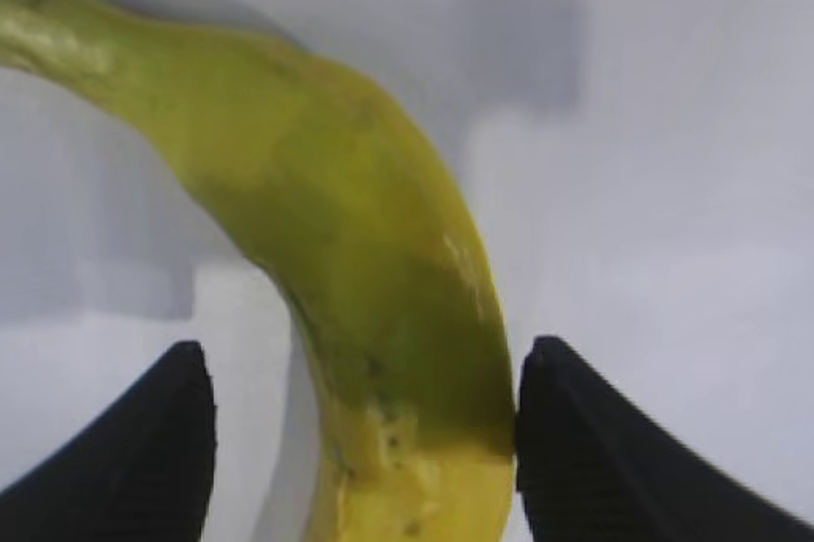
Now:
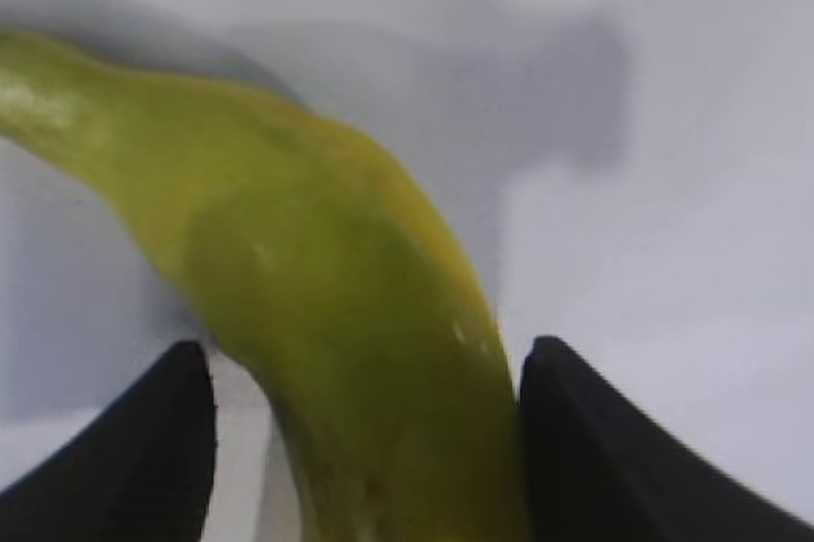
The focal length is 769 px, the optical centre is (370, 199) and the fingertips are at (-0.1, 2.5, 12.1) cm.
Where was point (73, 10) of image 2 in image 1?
out of view
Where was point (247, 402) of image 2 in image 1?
[270, 301]
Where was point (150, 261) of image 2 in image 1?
[183, 186]
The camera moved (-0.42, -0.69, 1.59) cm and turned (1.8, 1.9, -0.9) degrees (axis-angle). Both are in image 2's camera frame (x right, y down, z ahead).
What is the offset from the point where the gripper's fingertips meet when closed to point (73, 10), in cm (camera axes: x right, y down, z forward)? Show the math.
Match in image 1: out of view, so can't triangulate
Depth ≈ 10.8 cm
Right of the camera = (x − centre x) × depth ÷ focal length = (73 − 370) × 10.8 ÷ 769 = -4.2 cm
Down from the camera = (y − centre y) × depth ÷ focal length = (10 − 199) × 10.8 ÷ 769 = -2.7 cm
Offset = (right, down, depth) − fingertips = (-4.2, -2.7, 10.8) − (-0.1, 2.5, 12.1) = (-4.1, -5.2, -1.3) cm
Would the fingertips close on that exact spot? no
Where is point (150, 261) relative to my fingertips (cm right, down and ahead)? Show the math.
Match in image 1: (183, 186)
Lens distortion: small
With the camera's turn undone = (183, 186) rotated by (-1.8, -1.9, 0.9) degrees = (156, 207)
Disparity in y = 207 − 261 = -54 px
Pixels from centre = 207 − 199 = 8 px
Depth = (focal length × move down − pixels from centre × move ahead) ÷ disparity = (769 × (-0.69) − 8 × 1.59) ÷ (-54) = (-530.61 − 12.72) ÷ (-54) = -543.33 ÷ (-54) = 10.1 cm
Right of the camera = (x − centre x) × depth ÷ focal length = (150 − 370) × 10.1 ÷ 769 = -2.9 cm
Down from the camera = (y − centre y) × depth ÷ focal length = (261 − 199) × 10.1 ÷ 769 = 0.8 cm
Offset = (right, down, depth) − fingertips = (-2.9, 0.8, 10.1) − (-0.1, 2.5, 12.1) = (-2.8, -1.7, -2.0) cm
Would the fingertips close on that exact spot? no
